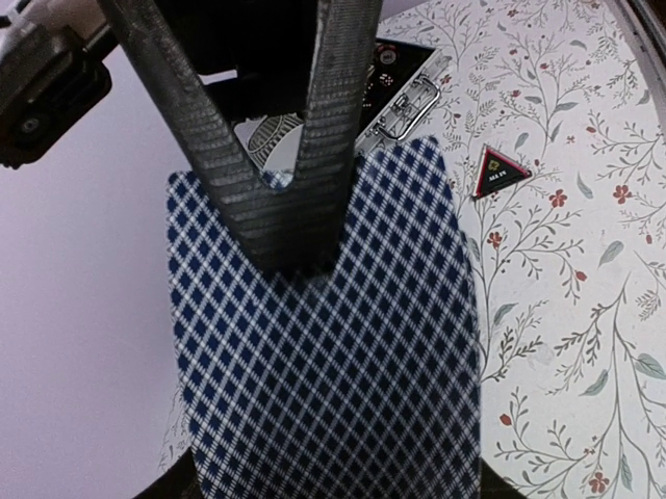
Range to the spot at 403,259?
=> about 2.5 inches
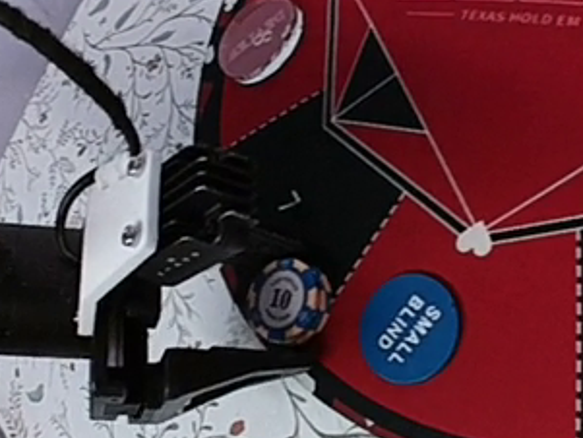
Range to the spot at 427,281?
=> about 11.0 inches
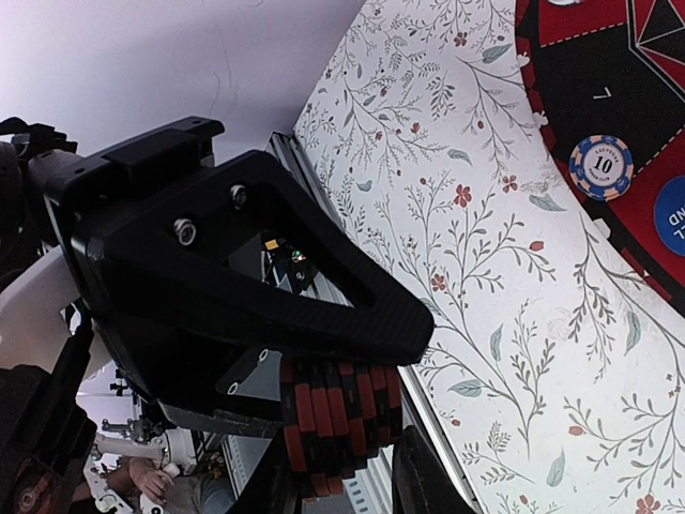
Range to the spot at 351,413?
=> about 3.0 inches
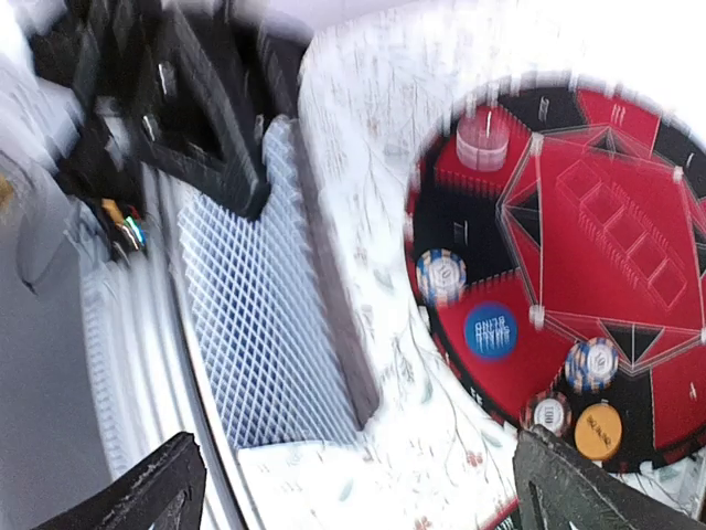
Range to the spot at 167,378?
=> about 14.2 inches
